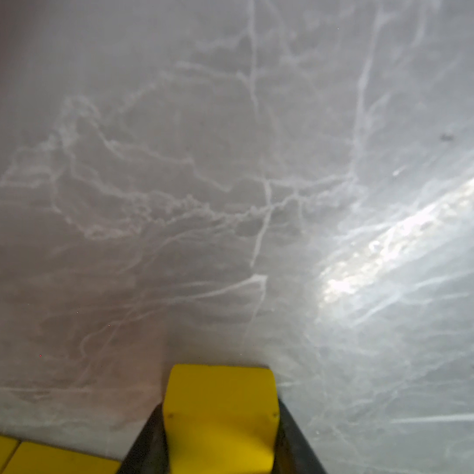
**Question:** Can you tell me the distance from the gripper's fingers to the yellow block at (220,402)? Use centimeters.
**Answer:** 2 centimeters

